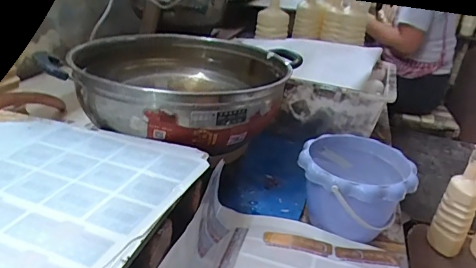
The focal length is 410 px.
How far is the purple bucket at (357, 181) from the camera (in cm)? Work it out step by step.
Endpoints: (306, 184), (418, 184)
Real span ≈ 16.2 cm
Apparent span = 418 - 306 = 112 px
Distance from the camera = focal length · real span / apparent span = 410 · 16.2 / 112 = 59.3 cm
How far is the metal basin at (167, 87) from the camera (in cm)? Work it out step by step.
Endpoints: (33, 59), (282, 98)
Real span ≈ 39.3 cm
Apparent span = √((282 - 33)² + (98 - 59)²) = 252 px
Distance from the camera = focal length · real span / apparent span = 410 · 39.3 / 252 = 63.9 cm
